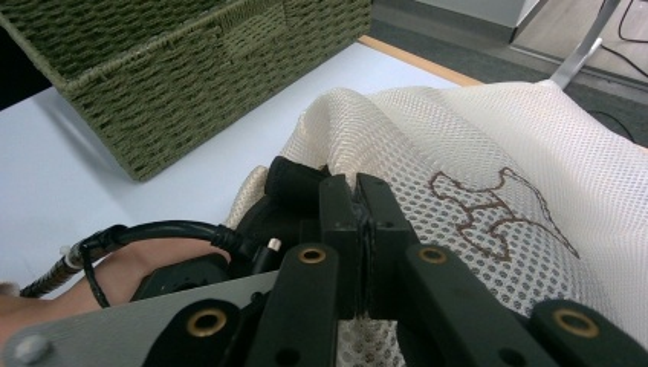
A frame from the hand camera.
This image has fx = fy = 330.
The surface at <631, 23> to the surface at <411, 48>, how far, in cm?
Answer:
approx. 101.9 cm
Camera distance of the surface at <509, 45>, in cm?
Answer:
approx. 151.6 cm
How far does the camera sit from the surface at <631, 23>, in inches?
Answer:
approx. 60.5 in
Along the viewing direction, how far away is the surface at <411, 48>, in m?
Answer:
approx. 1.557 m
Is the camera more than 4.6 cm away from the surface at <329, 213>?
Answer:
yep
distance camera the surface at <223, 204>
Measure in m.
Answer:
approx. 0.327 m
